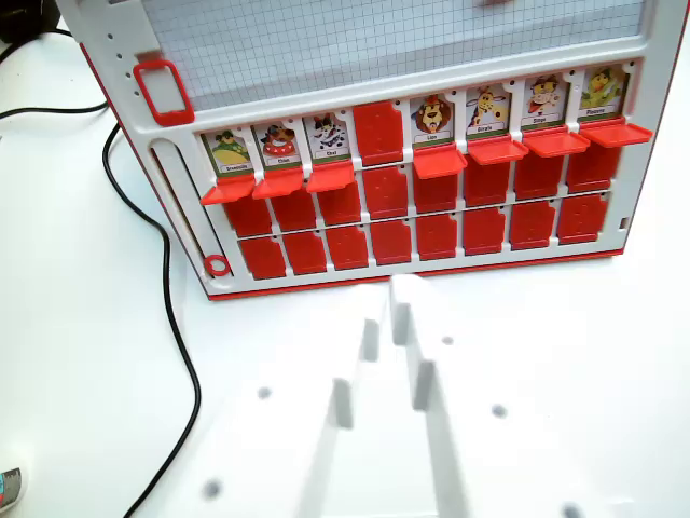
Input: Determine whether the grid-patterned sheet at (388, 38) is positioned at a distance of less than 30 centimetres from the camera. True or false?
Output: True
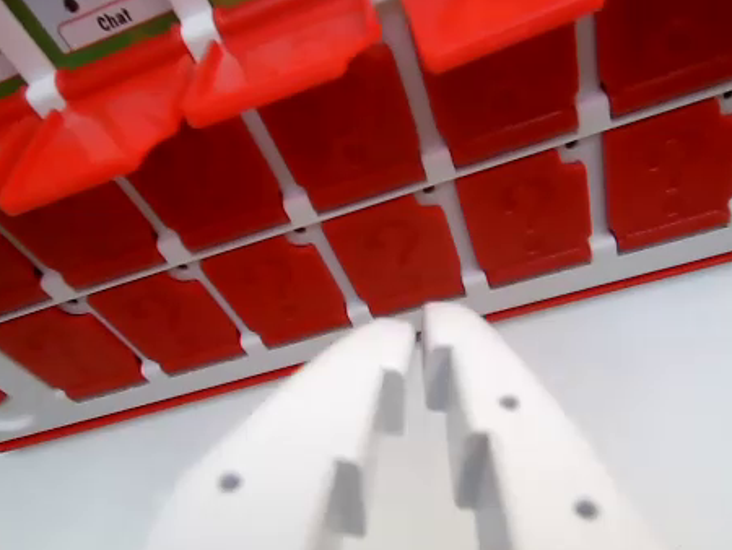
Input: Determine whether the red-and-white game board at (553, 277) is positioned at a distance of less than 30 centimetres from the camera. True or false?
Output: True
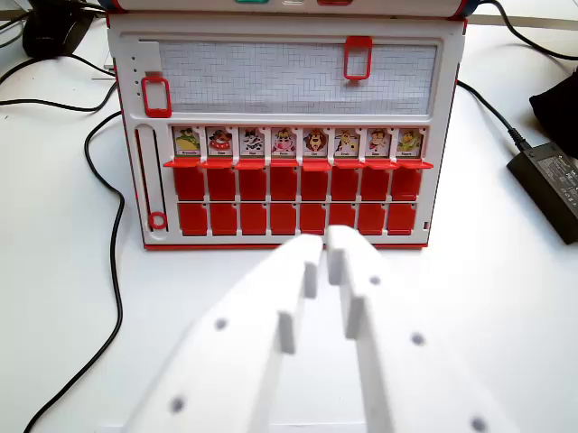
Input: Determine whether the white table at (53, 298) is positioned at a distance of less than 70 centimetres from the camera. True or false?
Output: True
